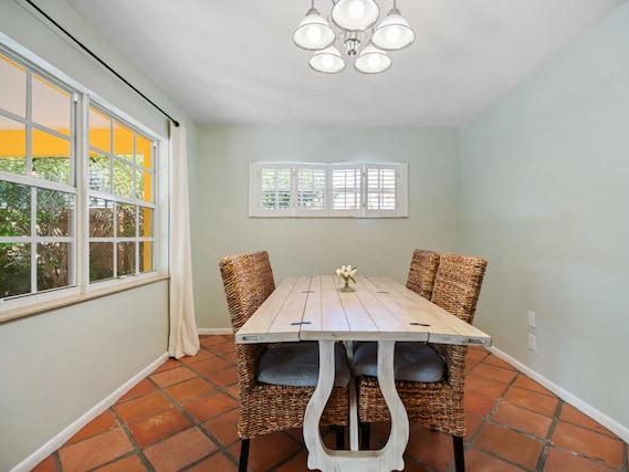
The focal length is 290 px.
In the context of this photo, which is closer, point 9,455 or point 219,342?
point 9,455

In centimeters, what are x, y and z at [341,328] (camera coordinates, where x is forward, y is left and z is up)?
(116, -11, -37)

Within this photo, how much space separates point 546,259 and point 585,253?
0.31 m

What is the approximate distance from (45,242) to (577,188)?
10.7ft

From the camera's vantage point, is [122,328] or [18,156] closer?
[18,156]

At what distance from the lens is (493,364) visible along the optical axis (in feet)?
8.21

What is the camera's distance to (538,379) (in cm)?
215

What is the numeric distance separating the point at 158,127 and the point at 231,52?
103cm

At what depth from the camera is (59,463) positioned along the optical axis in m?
1.45

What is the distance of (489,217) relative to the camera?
283 centimetres

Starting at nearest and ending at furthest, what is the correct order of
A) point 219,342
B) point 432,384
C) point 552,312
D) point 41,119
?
point 432,384
point 41,119
point 552,312
point 219,342

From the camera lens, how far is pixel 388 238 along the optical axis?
3.33 meters

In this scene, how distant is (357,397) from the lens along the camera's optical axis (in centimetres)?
135

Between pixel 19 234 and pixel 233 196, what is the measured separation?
196 cm

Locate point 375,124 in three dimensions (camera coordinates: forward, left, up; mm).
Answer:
(3258, -692, 1263)

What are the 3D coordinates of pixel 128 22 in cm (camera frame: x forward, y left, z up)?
(175, 110, 127)

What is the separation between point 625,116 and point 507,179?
39.0 inches

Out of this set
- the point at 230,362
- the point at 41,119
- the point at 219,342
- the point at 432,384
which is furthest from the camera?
the point at 219,342

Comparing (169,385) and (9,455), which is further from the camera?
(169,385)

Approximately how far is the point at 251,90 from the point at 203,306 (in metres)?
2.30

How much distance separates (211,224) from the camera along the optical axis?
3.33 meters

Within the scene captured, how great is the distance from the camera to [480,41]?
6.09ft

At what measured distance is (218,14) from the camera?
1.66 metres
